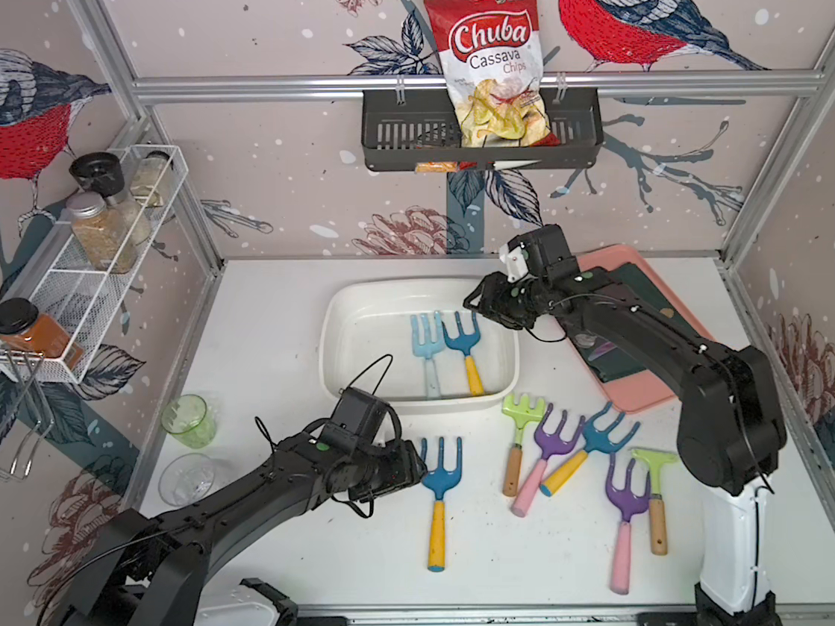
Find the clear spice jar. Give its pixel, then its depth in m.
(150, 178), 0.866 m
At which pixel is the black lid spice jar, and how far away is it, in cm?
(101, 173), 74.5 cm
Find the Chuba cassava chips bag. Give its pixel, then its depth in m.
(490, 44), 0.827 m
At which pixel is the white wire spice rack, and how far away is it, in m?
(55, 330), 0.647 m
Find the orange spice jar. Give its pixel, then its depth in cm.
(19, 322), 59.7 cm
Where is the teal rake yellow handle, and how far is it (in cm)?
(595, 441), 94.2 cm
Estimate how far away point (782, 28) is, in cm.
91.0
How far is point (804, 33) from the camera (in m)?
0.911
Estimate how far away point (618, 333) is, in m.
0.655
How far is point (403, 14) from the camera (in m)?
0.891
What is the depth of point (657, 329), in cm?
61.1
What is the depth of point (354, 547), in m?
0.842
